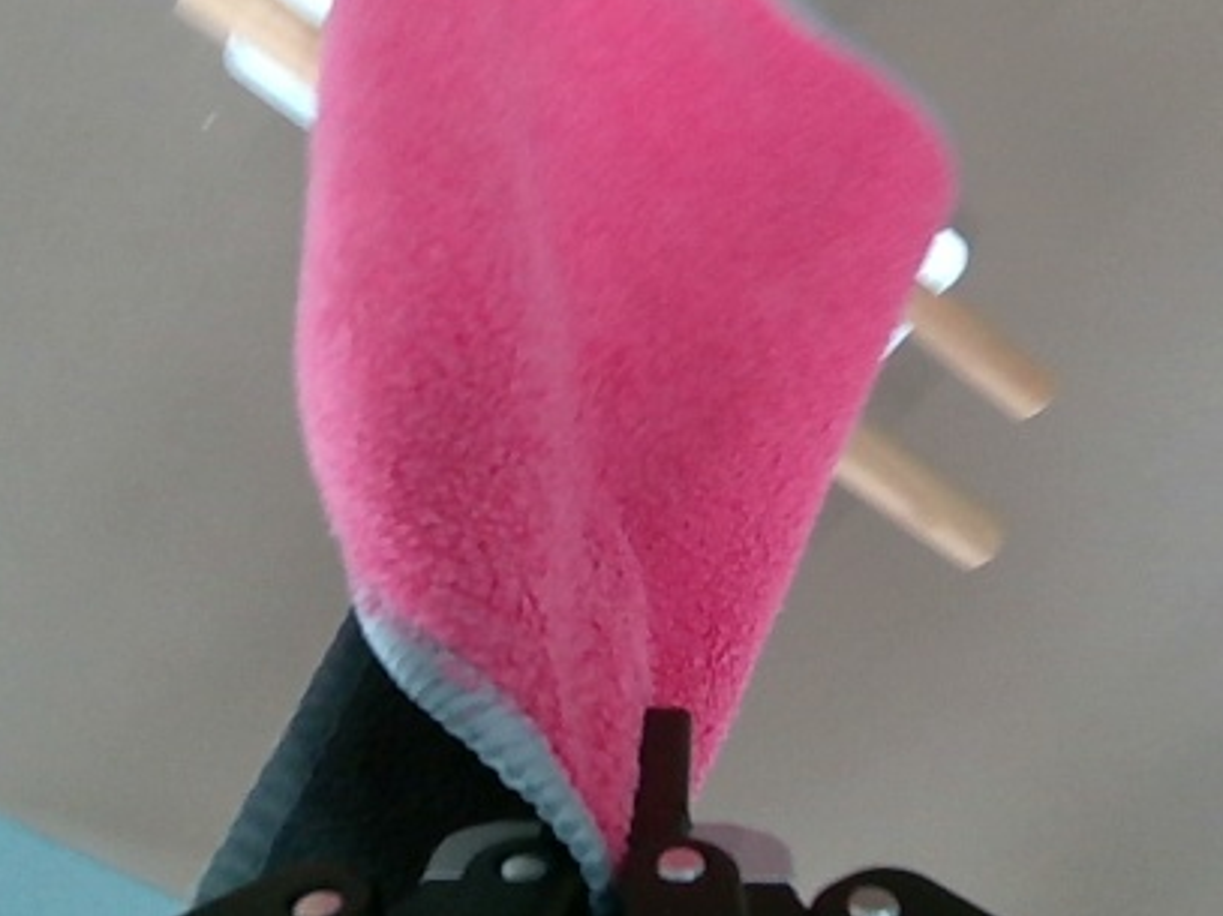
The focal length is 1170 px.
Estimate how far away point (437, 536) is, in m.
0.133
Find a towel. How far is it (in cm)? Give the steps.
Position in the image: (623, 214)
Opposite edges: (308, 232), (836, 456)
Apparent size = sqrt((836 - 308)**2 + (456 - 232)**2) = 574 px
Real size ~ 9.3 cm
Distance from the camera = focal length * real size / apparent size = 1170 * 9.3 / 574 = 19.0 cm
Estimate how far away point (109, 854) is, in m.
0.437
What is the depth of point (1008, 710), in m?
0.499
